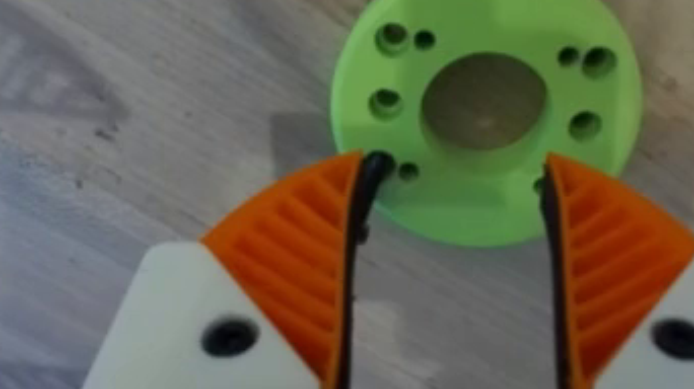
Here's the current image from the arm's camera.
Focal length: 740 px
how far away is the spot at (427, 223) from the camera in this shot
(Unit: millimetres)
228
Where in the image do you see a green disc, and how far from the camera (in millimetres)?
(465, 9), 193mm
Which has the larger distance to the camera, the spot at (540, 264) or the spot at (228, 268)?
spot at (540, 264)
